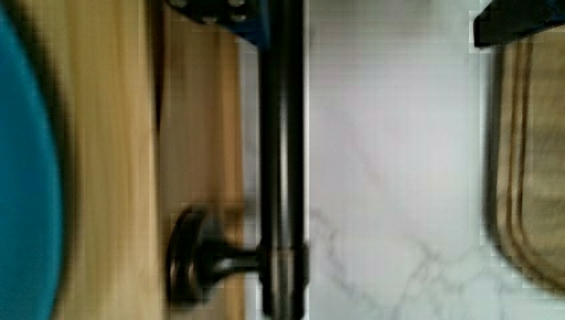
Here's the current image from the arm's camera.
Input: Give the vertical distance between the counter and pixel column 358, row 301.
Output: 0 millimetres.
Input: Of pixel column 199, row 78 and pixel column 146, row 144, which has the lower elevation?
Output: Pixel column 199, row 78.
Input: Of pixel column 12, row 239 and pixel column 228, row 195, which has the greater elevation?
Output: Pixel column 12, row 239.
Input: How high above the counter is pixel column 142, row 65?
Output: 130 millimetres.
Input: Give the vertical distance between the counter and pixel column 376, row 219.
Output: 0 millimetres.
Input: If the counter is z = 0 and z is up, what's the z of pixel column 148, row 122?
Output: 130 millimetres.
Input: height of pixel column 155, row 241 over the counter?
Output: 130 millimetres.
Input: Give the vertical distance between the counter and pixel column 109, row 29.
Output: 131 millimetres.
